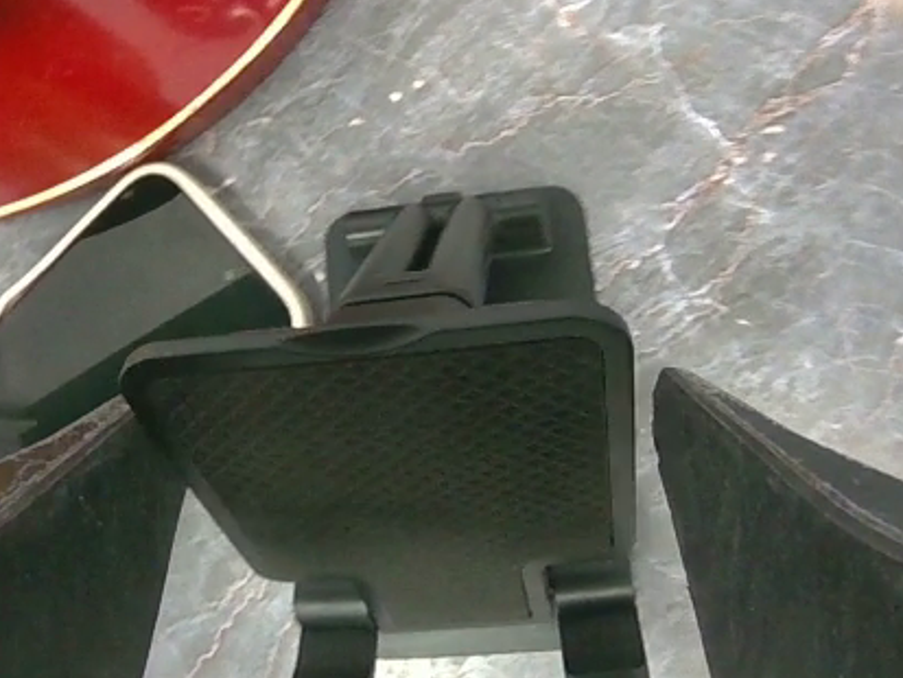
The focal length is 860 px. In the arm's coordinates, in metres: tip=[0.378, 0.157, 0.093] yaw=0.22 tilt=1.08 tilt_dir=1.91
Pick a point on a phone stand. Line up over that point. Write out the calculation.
Phone stand: at (418, 458)
Spot straight below the gripper: (425, 392)
Offset right in the picture ~ 0.005 m
Offset up in the picture ~ -0.010 m
Picture right, in the arm's axes = (cos(yaw), sin(yaw)) = (cos(0.22), sin(0.22)) = (0.976, 0.218)
Picture up, in the arm's axes = (-sin(yaw), cos(yaw)) = (-0.218, 0.976)
Move = offset right * picture right + offset up * picture up = 0.005 * (0.976, 0.218) + (-0.010) * (-0.218, 0.976) = (0.007, -0.009) m
New position = tip + move = (0.378, 0.157) + (0.007, -0.009) = (0.385, 0.148) m
Length of the move = sqrt(0.007**2 + (-0.009)**2) = 0.011 m
Lined up already (within 0.02 m)? 0.011 < 0.02, so yes
